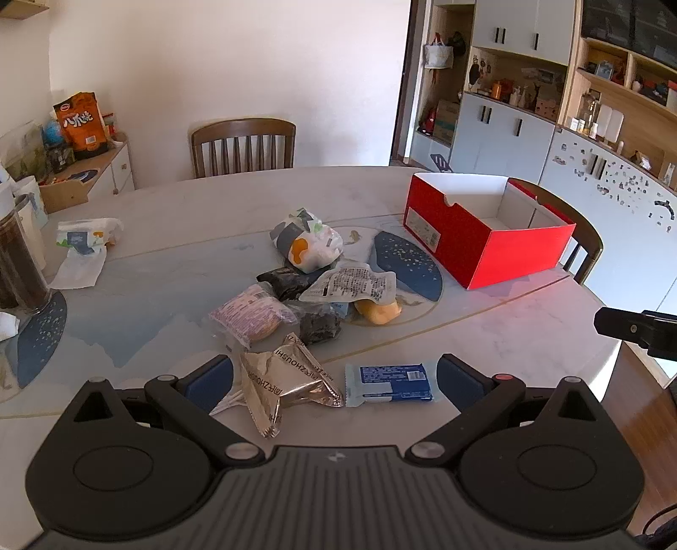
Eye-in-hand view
> Between the blue pack at (388, 383) and the spot at pixel (299, 518), how far is it, in cm?
27.4 centimeters.
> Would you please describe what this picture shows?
A black two-fingered gripper is in front of a pale table holding assorted small packets and an open red box, with wooden chairs and white cabinets in the background.
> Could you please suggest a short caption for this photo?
Robot gripper facing a cluttered dining table
